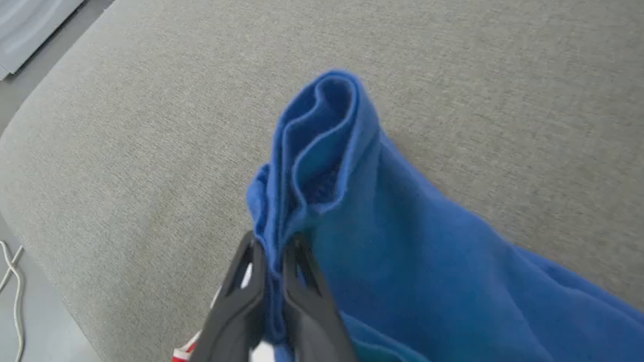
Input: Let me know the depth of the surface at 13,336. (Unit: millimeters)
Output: ~954 millimeters.
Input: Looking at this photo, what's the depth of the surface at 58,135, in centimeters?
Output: ~37.3 centimeters.
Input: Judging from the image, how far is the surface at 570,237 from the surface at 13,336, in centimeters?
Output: ~136.1 centimeters.
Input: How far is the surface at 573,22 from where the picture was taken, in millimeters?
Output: ~266 millimeters.
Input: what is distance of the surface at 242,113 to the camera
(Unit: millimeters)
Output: ~296 millimeters.
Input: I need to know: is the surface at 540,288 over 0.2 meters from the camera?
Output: No.
